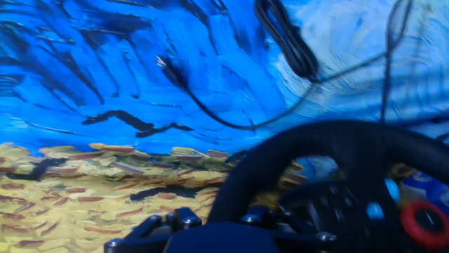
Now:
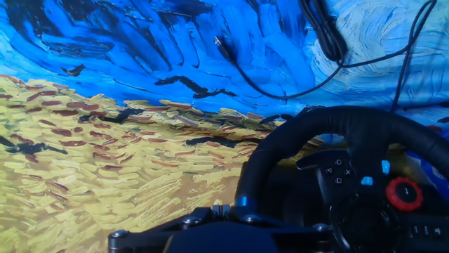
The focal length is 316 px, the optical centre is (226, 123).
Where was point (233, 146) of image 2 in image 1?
[193, 196]
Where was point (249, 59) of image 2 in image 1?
[203, 82]
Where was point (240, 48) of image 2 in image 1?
[190, 69]
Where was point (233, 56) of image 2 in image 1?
[183, 80]
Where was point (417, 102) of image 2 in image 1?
[407, 119]
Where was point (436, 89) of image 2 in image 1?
[424, 102]
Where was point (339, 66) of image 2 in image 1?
[311, 83]
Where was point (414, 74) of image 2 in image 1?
[398, 88]
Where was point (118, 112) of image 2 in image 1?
[33, 165]
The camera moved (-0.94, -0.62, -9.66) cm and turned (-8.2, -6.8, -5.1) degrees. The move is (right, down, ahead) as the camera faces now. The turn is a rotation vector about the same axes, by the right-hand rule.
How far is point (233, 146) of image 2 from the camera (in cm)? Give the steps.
Same point in image 1: (193, 196)
Lens distortion: small
Corrected for the turn = (193, 196) rotated by (8.2, 6.8, 5.1) degrees = (227, 148)
Shift in x = 227 − 233 = -6 px, too small to triangulate
Estimated depth ≈ 47.6 cm
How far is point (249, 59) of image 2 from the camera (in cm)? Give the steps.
Same point in image 1: (203, 82)
Lens distortion: small
Corrected for the turn = (203, 82) rotated by (8.2, 6.8, 5.1) degrees = (246, 35)
Shift in y = 35 − 59 = -24 px
Pixels from centre = 35 − 123 = -88 px
Depth = (focal length × move down − pixels from centre × move ahead) / shift = (316 × (-0.62) − (-88) × (-9.66)) / (-24) = (-195.92 − 850.08) / (-24) = -1046 / (-24) = 43.6 cm
